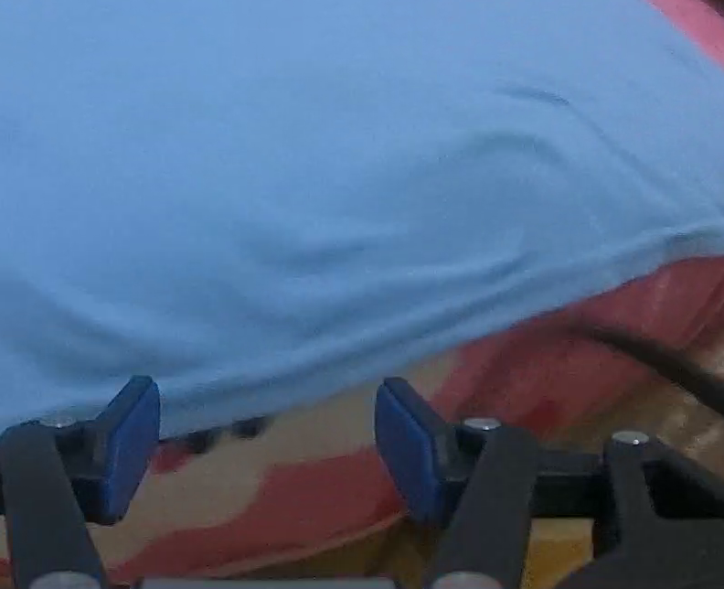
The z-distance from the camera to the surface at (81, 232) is 0.168 metres.
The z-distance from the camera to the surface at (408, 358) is 0.210 metres.
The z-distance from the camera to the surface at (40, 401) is 0.150 metres.
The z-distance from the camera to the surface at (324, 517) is 0.238 metres.
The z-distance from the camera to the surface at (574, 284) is 0.249 metres.
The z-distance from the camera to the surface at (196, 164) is 0.195 metres.
